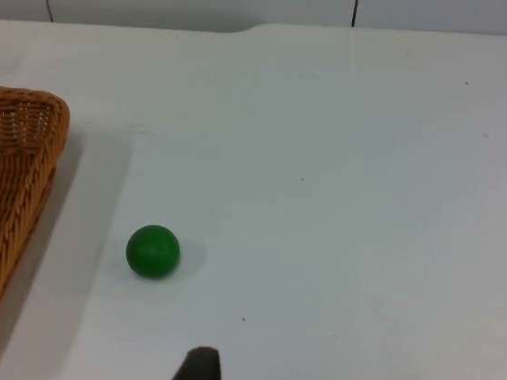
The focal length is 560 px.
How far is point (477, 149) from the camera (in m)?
0.591
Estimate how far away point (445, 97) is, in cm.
65.1
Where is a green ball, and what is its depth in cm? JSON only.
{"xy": [154, 252], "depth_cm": 45.1}
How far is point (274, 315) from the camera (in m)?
0.452
